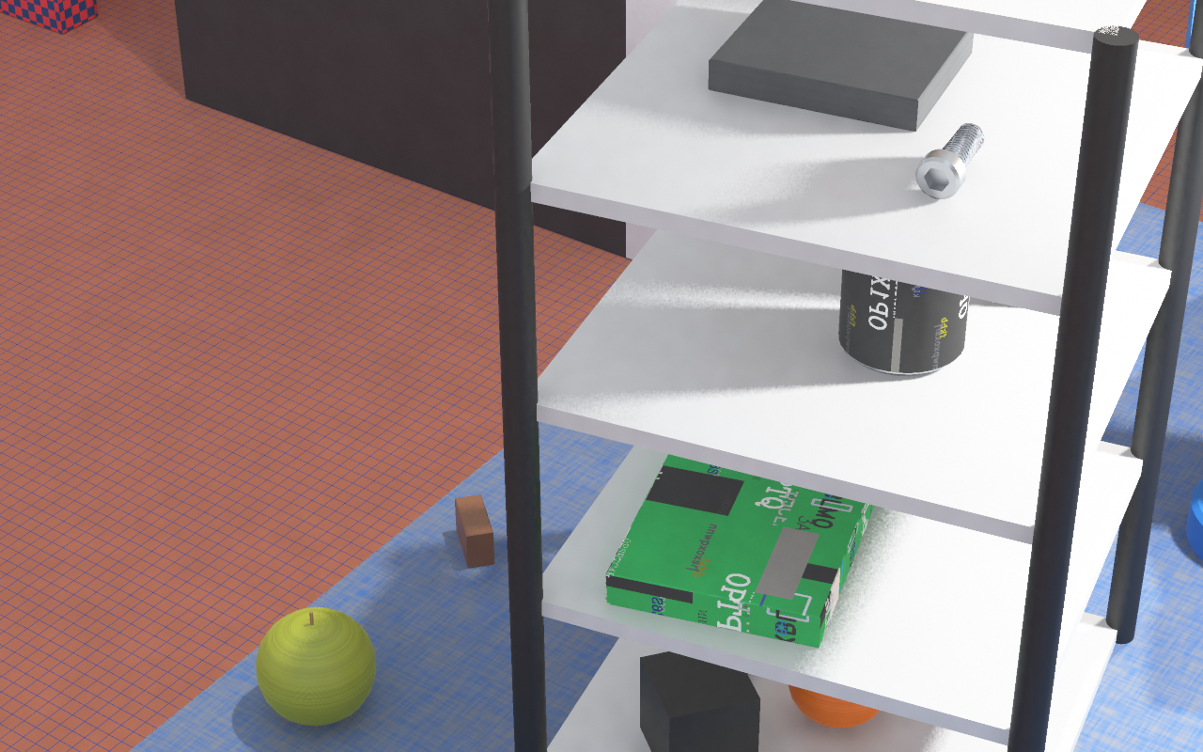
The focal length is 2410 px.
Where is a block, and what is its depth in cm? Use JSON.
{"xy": [475, 531], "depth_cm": 171.1}
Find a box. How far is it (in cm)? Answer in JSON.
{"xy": [840, 62], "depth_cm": 135.7}
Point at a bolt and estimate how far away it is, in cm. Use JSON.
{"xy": [949, 163], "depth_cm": 125.5}
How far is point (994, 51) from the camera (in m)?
1.411
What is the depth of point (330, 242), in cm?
331.3
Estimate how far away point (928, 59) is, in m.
1.359
